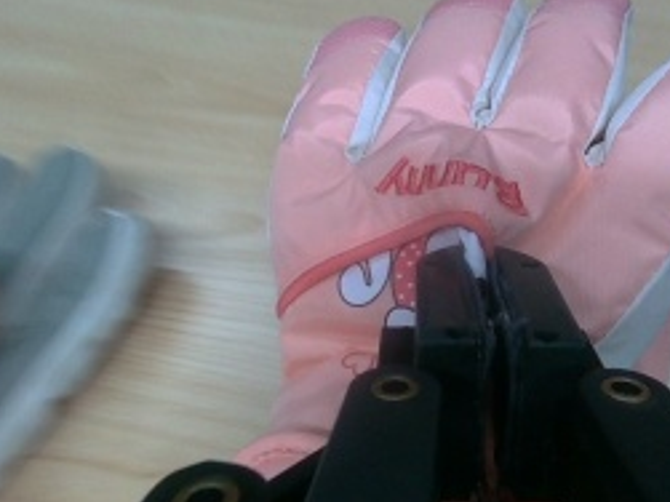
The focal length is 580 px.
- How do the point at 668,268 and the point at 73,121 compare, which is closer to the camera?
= point at 668,268
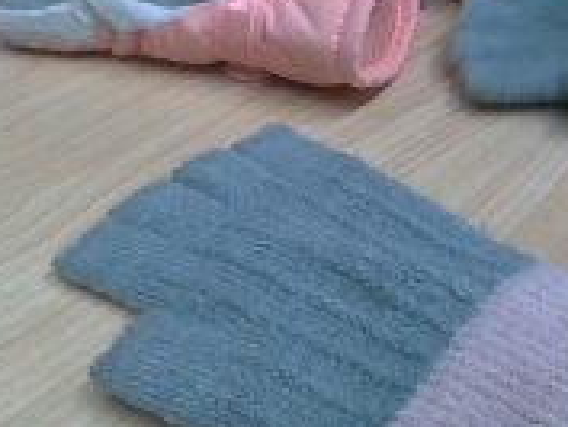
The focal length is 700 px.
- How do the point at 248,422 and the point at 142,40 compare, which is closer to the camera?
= point at 248,422
